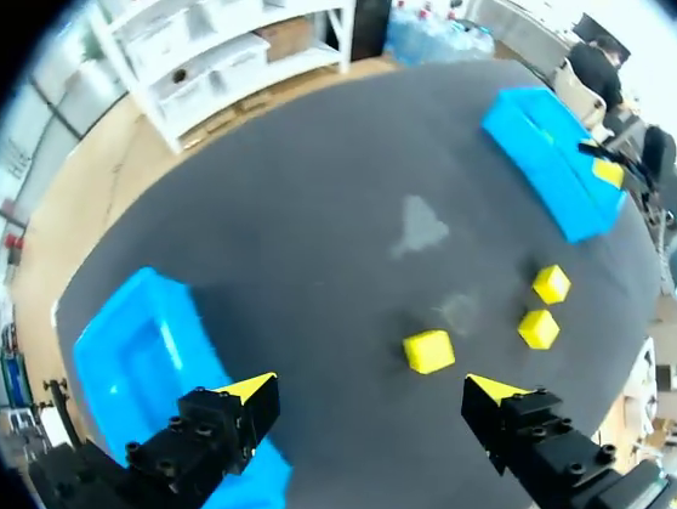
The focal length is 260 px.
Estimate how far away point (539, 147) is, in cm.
24.0
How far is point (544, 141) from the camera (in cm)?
22.6
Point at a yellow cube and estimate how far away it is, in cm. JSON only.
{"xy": [428, 350], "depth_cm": 20.7}
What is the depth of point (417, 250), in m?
0.254
